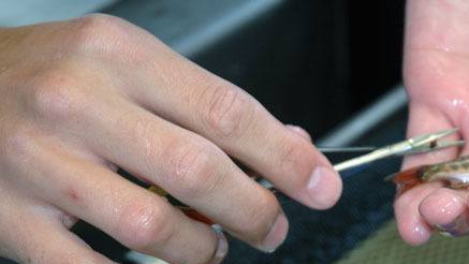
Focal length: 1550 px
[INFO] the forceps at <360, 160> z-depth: 54.2 centimeters
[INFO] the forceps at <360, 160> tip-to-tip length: 11.2 centimeters
